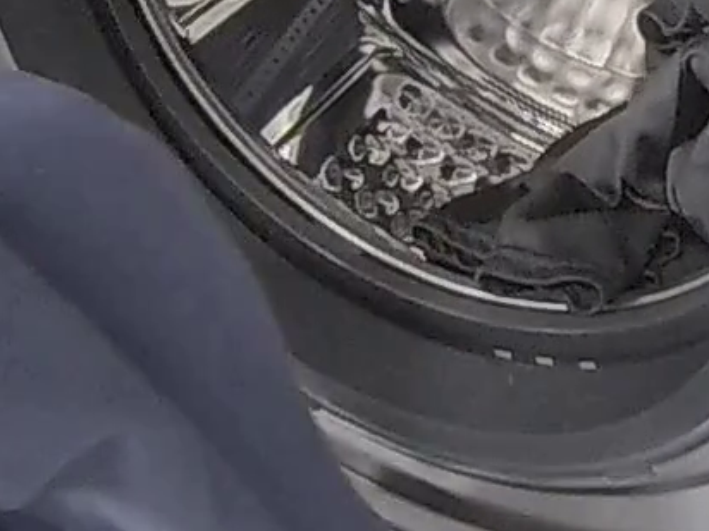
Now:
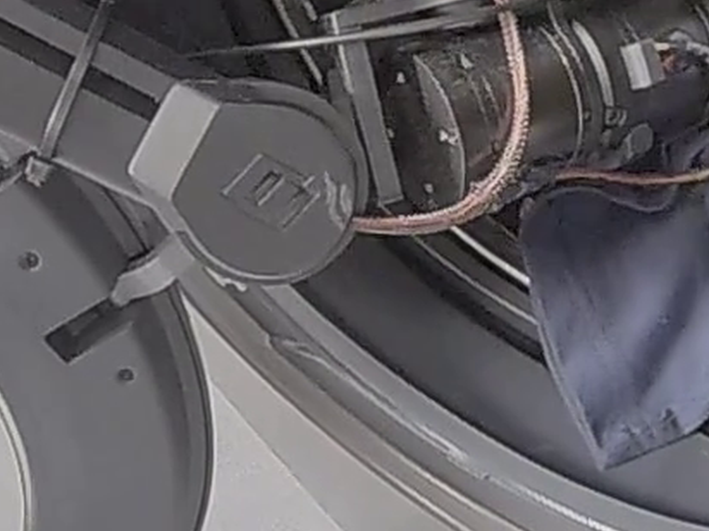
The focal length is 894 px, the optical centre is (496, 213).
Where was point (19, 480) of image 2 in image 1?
out of view
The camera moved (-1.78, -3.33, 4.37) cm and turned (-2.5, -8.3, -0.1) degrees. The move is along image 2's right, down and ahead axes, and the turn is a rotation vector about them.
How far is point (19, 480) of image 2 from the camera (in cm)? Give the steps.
In image 1: out of view, so can't triangulate
Depth ≈ 36.8 cm
